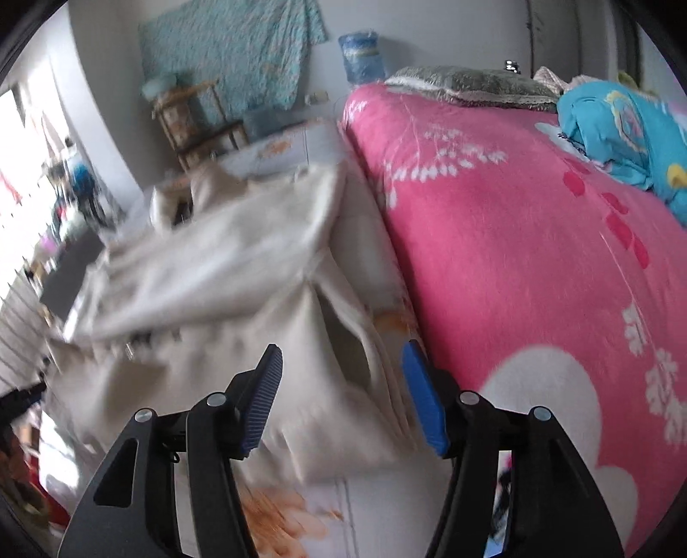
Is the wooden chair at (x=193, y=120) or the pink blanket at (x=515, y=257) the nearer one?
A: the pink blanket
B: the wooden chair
A
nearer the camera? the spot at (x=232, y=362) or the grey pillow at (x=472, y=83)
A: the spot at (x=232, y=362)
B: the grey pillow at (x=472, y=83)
A
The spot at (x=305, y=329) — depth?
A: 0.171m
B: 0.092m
A
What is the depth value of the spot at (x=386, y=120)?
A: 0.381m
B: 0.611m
A
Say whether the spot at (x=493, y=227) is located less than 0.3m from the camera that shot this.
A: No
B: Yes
B
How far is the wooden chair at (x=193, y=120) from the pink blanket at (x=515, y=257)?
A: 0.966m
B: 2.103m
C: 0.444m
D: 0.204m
B
